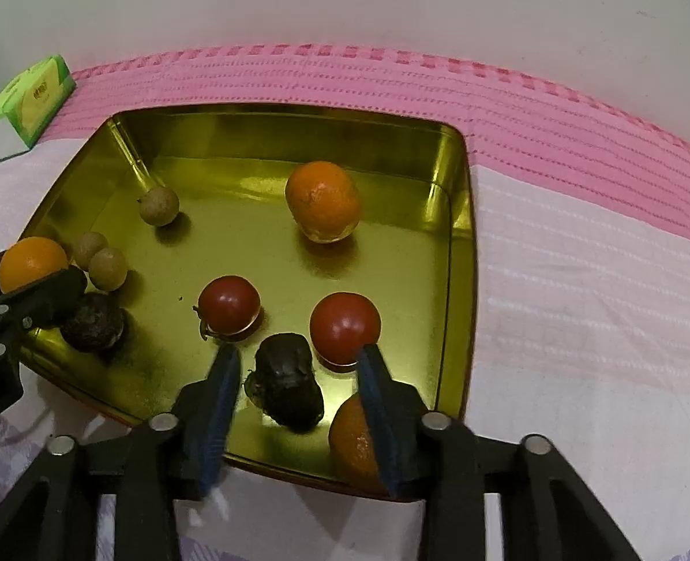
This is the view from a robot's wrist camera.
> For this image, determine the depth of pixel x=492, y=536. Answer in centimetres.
12.3 centimetres
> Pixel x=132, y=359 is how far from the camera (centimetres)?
16.2 centimetres
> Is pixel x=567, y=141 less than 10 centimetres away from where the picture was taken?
no
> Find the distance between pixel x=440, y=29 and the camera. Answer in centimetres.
27.1 centimetres
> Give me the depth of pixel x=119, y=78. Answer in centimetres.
31.1 centimetres
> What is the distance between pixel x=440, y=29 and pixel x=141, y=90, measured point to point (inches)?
12.3 inches
